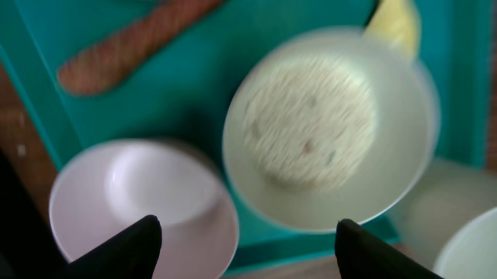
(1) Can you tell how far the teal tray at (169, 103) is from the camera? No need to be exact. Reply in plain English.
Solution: The estimated depth of the teal tray at (169, 103) from the camera is 7 inches.
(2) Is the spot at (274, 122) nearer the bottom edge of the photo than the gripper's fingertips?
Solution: No.
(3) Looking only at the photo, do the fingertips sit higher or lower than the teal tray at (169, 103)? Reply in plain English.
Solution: In the photo, the fingertips appear lower than the teal tray at (169, 103).
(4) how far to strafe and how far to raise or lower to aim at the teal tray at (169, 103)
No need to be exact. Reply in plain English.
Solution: For a straight-on approach to the teal tray at (169, 103), shift the end effector 2 inches left and 1 inch up.
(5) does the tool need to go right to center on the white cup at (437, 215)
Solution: Yes.
